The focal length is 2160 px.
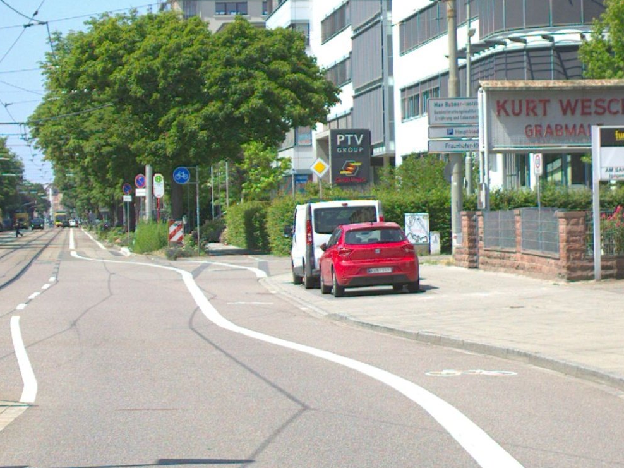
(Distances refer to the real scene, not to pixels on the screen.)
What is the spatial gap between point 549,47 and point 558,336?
5138 centimetres

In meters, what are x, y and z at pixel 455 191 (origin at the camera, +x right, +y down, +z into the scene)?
(4.68, -1.39, 70.58)

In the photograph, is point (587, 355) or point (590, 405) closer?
point (590, 405)

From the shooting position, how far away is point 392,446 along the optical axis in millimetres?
14289

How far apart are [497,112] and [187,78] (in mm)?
22615

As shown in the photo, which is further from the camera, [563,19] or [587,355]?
[563,19]

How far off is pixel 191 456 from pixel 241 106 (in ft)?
217

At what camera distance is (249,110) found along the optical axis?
261 ft

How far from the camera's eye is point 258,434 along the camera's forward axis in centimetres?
1519

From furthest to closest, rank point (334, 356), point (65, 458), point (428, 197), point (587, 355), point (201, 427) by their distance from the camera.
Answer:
point (428, 197)
point (334, 356)
point (587, 355)
point (201, 427)
point (65, 458)

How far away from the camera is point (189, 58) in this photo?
80002 mm

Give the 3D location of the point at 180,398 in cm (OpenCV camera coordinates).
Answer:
(-111, 138, 1823)

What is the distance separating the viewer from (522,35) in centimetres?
7800

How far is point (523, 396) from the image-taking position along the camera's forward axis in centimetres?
1839

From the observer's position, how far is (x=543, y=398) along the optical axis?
60.2 feet

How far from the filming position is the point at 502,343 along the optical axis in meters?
25.3

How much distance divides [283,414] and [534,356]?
736cm

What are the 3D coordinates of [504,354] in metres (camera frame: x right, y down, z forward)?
(2.20, 1.37, 24.71)

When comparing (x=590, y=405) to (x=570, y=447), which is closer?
(x=570, y=447)

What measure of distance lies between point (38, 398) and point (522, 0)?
60.9 meters

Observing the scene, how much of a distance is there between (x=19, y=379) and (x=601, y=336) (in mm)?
7813

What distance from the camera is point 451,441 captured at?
14747 mm

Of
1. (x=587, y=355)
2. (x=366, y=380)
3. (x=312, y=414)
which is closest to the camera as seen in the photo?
(x=312, y=414)
